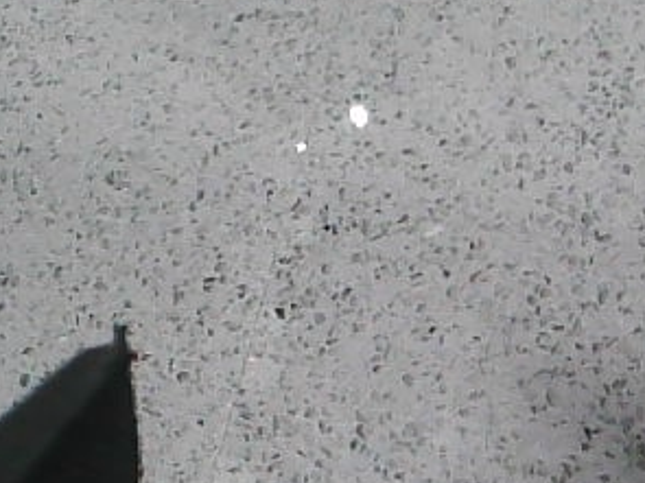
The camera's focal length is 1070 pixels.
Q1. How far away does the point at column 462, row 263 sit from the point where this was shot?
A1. Approximately 26.4 centimetres.

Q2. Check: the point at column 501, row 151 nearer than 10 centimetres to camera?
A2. No.

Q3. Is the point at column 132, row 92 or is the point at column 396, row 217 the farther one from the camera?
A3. The more distant is the point at column 132, row 92.

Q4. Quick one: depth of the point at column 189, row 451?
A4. Somewhere near 27.7 centimetres.

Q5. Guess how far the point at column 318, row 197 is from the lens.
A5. Close to 28.4 centimetres.

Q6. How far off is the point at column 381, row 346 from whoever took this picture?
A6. About 26.6 centimetres from the camera.

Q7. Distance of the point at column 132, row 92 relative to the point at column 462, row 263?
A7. Best guess: 11.5 centimetres.

